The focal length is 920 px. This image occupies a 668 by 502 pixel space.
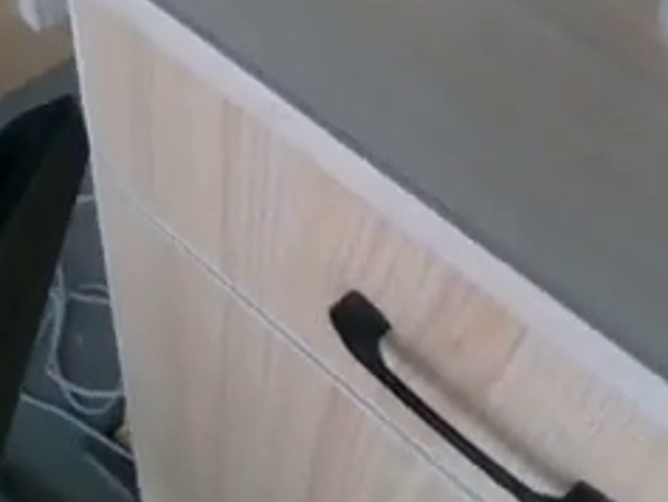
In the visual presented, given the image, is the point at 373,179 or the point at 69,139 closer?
the point at 69,139

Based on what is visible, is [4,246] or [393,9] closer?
[4,246]

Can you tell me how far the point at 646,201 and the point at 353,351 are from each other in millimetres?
128

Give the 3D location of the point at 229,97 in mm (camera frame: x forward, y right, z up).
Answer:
(341, -38, 57)

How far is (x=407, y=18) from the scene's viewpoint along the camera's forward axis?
1.141 feet

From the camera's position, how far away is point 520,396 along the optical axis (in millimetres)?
333

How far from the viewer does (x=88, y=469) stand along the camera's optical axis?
4.218ft

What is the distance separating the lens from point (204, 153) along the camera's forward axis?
38.5 cm

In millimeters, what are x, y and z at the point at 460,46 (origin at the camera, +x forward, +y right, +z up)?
(342, 48, 77)

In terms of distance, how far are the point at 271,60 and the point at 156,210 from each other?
0.500 feet

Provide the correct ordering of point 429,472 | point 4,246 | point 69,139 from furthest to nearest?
1. point 429,472
2. point 69,139
3. point 4,246

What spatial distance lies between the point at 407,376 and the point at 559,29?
0.151m

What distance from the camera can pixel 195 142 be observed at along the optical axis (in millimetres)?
383

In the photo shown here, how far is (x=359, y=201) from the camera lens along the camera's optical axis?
1.064ft

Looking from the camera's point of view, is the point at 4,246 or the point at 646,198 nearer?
the point at 4,246

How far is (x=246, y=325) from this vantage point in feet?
1.565

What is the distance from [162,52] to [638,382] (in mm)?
209

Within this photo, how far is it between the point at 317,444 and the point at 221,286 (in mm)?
111

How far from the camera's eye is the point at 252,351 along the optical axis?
0.492m

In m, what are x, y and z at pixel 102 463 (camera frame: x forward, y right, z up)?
(1.286, -0.305, -0.279)

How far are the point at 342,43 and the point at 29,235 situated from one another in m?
0.248

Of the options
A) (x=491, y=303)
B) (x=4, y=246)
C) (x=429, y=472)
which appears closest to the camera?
(x=4, y=246)

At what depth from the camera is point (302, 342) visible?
437 millimetres
